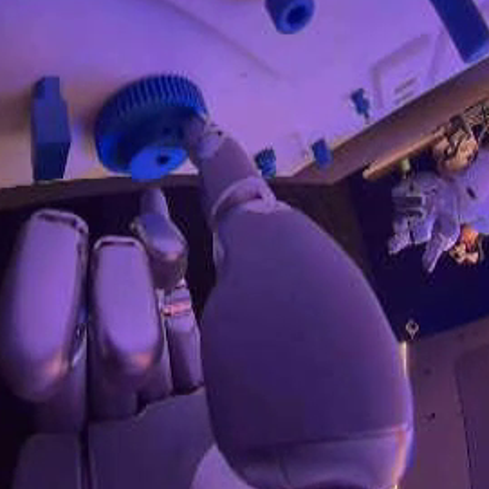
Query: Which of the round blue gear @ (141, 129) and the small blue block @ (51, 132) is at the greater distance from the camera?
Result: The round blue gear.
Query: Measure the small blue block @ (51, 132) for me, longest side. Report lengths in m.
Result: 0.031 metres.
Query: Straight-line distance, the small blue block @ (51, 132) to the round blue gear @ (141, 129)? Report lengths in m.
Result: 0.043 metres.
